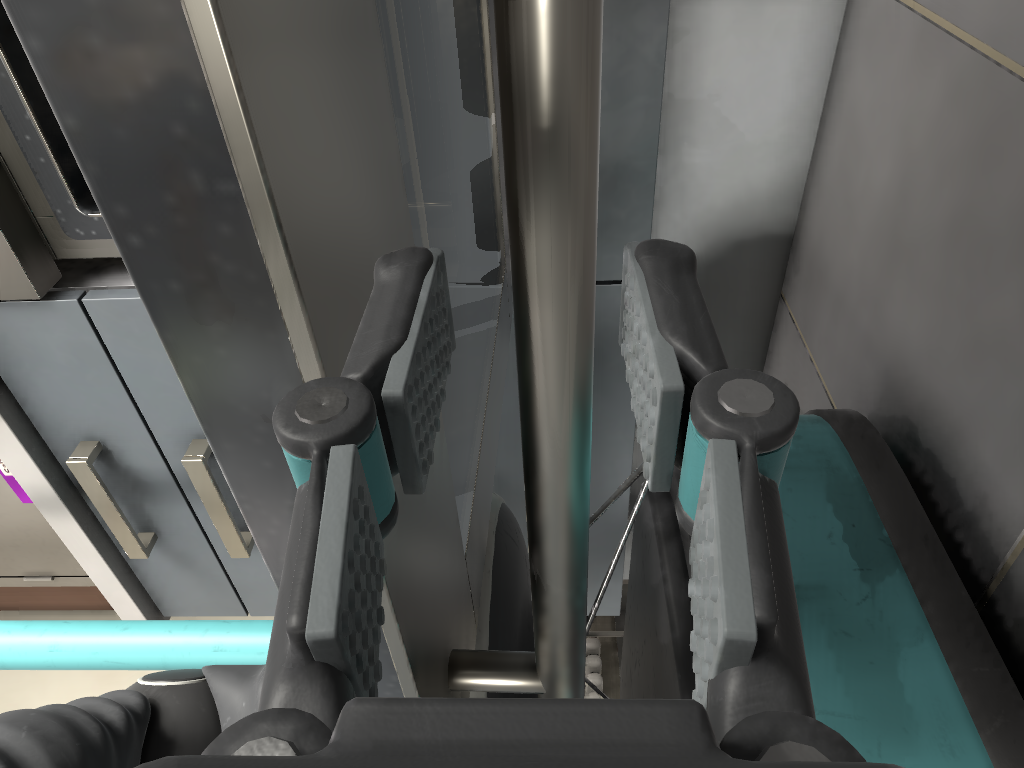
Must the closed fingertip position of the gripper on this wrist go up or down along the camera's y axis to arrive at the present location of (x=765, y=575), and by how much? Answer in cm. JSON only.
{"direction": "down", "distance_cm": 3.1}

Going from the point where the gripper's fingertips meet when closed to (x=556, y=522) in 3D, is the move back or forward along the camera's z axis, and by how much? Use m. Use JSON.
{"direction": "forward", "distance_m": 0.096}

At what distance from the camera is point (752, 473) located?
92mm

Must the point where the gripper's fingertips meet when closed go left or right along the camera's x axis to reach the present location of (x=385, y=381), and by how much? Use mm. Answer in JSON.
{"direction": "left", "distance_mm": 24}

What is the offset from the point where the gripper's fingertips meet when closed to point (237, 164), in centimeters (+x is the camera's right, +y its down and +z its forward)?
(-5.3, -3.0, -0.9)

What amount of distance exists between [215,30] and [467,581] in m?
0.31

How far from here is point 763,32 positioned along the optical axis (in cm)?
59.3

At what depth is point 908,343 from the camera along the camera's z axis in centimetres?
49.1

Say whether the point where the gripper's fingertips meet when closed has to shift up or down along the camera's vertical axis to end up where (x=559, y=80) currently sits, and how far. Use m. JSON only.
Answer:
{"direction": "up", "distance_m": 0.052}

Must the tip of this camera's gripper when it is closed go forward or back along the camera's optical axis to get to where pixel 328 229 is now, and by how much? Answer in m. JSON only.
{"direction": "forward", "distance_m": 0.024}

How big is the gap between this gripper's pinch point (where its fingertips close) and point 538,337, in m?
0.05

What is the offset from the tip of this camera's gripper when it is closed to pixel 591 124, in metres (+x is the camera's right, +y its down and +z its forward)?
(0.013, -0.047, 0.016)

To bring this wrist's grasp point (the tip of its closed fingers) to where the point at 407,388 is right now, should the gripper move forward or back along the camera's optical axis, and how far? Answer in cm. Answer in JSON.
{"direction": "back", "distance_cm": 2.6}

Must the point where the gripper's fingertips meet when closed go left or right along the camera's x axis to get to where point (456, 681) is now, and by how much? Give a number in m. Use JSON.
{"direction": "left", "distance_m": 0.029}

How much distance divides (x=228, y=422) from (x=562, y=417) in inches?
3.50

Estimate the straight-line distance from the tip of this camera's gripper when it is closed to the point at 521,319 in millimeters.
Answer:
50

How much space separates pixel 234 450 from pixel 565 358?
9.0 cm

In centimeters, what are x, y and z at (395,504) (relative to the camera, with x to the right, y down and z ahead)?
(-1.9, 2.0, 11.8)

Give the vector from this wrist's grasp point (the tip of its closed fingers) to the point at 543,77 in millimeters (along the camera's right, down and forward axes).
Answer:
(2, -52, 5)

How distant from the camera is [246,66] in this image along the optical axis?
0.12 metres
